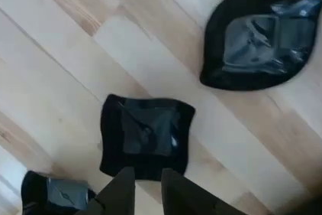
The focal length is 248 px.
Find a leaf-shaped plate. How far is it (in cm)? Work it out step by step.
Location: (261, 41)
Opposite edges: (204, 43), (314, 43)
Apparent span = 314 - 204 = 110 px
Physical span ≈ 9.2 cm
Distance = focal length × physical span / apparent span = 248 × 9.2 / 110 = 20.7 cm
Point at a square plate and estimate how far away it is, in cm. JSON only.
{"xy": [146, 137], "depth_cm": 26.9}
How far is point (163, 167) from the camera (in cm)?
27.4
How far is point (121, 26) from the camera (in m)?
0.246
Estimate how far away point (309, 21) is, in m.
0.203
